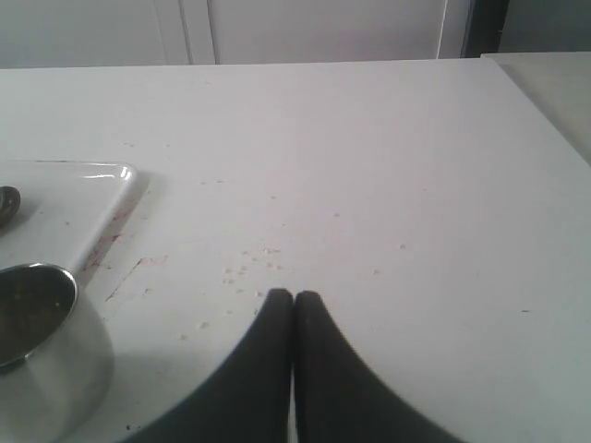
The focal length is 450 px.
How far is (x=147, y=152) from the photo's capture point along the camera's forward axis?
512mm

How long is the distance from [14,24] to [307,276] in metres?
0.838

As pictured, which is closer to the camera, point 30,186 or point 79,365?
point 79,365

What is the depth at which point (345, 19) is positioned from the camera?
2.686ft

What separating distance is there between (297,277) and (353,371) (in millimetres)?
265

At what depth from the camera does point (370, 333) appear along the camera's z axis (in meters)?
0.298

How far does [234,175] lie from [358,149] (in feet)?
0.446

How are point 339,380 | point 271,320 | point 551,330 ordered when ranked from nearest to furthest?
point 339,380 → point 271,320 → point 551,330

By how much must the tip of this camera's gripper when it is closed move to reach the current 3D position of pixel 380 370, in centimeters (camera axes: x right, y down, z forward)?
(5.3, 7.0, 15.6)

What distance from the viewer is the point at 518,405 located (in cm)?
25.8

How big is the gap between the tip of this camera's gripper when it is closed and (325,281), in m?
0.217

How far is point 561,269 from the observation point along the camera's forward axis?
336 mm

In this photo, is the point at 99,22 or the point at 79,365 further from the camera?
the point at 99,22

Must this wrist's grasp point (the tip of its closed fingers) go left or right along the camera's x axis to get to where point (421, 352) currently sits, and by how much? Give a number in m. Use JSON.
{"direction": "right", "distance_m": 0.080}

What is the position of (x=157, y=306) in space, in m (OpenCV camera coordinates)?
(-0.097, 0.075, 0.324)

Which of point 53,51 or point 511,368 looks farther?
point 53,51

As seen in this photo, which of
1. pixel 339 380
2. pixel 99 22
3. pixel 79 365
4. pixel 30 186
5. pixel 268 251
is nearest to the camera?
pixel 339 380

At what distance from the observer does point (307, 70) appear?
0.687 m

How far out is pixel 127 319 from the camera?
31.6 cm

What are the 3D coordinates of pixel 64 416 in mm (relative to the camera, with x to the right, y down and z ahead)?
(-122, 114, 244)

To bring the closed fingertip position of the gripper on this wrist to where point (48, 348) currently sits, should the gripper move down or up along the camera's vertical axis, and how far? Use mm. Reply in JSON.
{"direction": "down", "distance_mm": 39}

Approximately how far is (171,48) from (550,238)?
2.412ft

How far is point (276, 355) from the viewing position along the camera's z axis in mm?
81

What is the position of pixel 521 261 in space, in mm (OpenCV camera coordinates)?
(170, 45, 344)

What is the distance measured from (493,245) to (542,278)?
0.041 meters

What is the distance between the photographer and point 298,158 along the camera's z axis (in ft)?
1.574

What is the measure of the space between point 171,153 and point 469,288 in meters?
0.337
